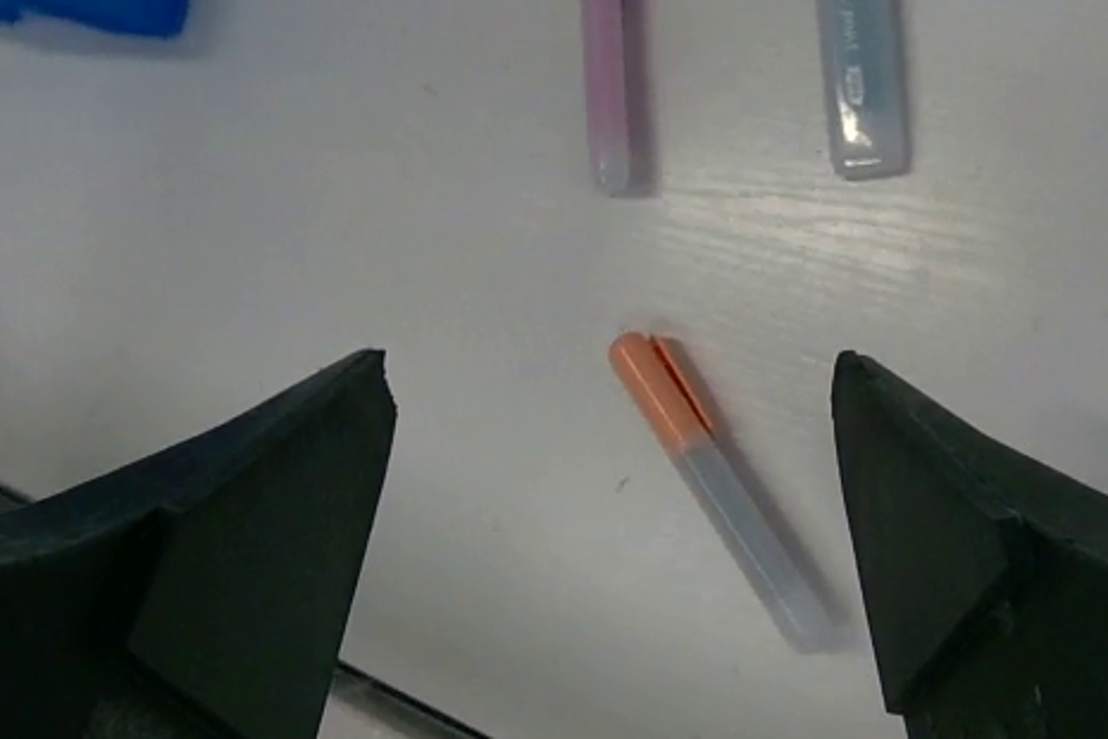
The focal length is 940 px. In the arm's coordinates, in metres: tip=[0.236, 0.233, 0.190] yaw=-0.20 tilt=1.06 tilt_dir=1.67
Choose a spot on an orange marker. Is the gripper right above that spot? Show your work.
Orange marker: pixel (718, 482)
Going straight down, the gripper lands at: (877, 372)
Gap right in the picture ≈ -0.049 m
Gap up in the picture ≈ -0.035 m
Picture right, in the arm's axes = (cos(yaw), sin(yaw)) = (cos(-0.20), sin(-0.20)) = (0.980, -0.199)
Picture up, in the arm's axes = (-sin(yaw), cos(yaw)) = (0.199, 0.980)
Move = gap right · picture right + gap up · picture up = -0.049 · (0.980, -0.199) + (-0.035) · (0.199, 0.980) = (-0.055, -0.025) m
New position = tip + move = (0.236, 0.233) + (-0.055, -0.025) = (0.181, 0.208) m
Distance to move = √((-0.055)² + (-0.025)²) = 0.060 m
Lined up (within 0.02 m)? 0.060 ≥ 0.02, so no
